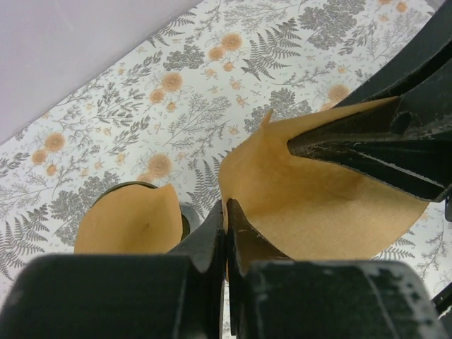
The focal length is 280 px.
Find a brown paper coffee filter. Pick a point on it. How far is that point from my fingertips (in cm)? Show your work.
Where the fingertips would meet: pixel (226, 206), depth ≈ 14.9 cm
Brown paper coffee filter: pixel (135, 220), depth ≈ 31.2 cm
Forward = object depth − fingertip depth = 31.2 − 14.9 = 16.3 cm
Right of the fingertips ≈ -10.5 cm
Down from the fingertips ≈ 3.7 cm
Total distance = √(forward² + right² + down²) = √(16.3² + (-10.5)² + 3.7²) = 19.7 cm
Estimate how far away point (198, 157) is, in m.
0.518
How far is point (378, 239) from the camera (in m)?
0.146
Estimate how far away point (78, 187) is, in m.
0.520
